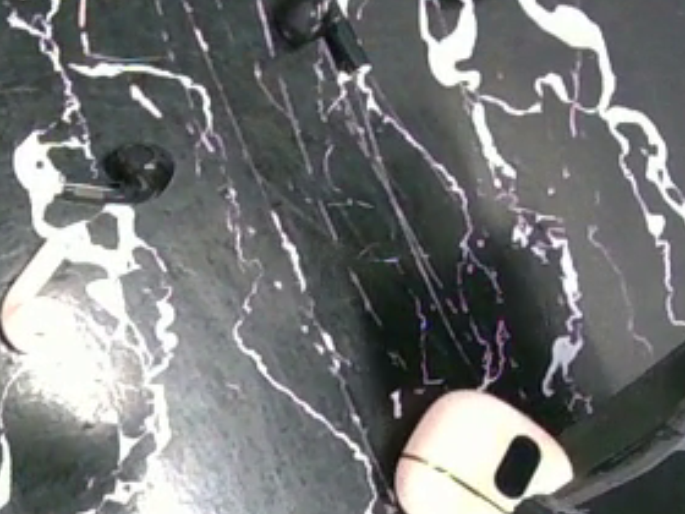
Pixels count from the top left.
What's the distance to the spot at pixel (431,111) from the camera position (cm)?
Approximately 30.5 centimeters.
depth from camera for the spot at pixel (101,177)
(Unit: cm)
Approximately 25.9 centimeters.
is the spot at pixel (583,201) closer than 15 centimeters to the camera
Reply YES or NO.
NO.
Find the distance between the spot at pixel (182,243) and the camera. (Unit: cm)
Approximately 26.6 centimeters.
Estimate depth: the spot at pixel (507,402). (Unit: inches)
Approximately 12.1 inches.
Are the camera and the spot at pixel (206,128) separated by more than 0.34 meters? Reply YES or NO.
NO.
